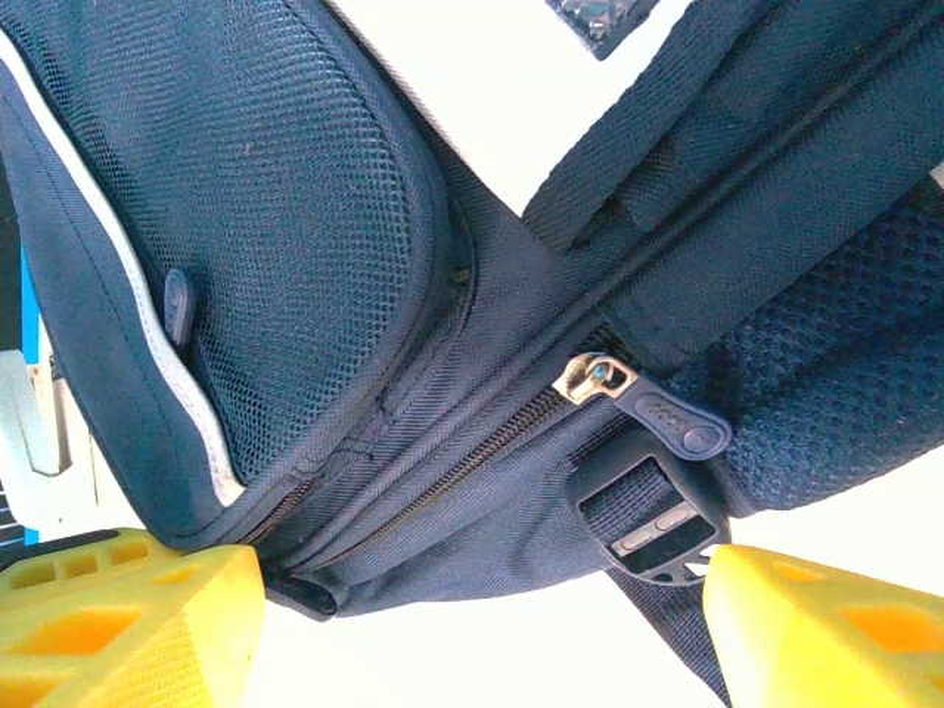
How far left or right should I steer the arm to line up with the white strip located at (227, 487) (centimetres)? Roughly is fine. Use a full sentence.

I need to move sideways to line up with the white strip located at (227, 487), and the move is 6 centimetres left.

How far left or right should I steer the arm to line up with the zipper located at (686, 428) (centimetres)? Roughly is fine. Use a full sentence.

I need to move sideways to line up with the zipper located at (686, 428), and the move is 4 centimetres right.

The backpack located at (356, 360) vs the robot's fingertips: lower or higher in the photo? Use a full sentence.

The backpack located at (356, 360) is higher in the photo.

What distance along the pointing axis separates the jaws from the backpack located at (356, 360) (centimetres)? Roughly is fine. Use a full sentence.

Counting only the direction the gripper points, the backpack is ahead of the jaw tips by 4 centimetres.

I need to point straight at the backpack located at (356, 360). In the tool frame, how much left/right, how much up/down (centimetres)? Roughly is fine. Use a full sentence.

The in-plane displacement from the gripper axis to the backpack located at (356, 360) amounts to 3 centimetres left and 2 centimetres up.

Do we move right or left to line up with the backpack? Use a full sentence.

From the hand's current position, the backpack is to the left.

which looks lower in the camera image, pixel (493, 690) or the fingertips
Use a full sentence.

In the camera image, pixel (493, 690) appears lower than the fingertips.

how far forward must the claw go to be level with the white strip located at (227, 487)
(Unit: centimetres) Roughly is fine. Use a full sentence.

To be level with the white strip located at (227, 487), the gripper must still advance 4 centimetres.

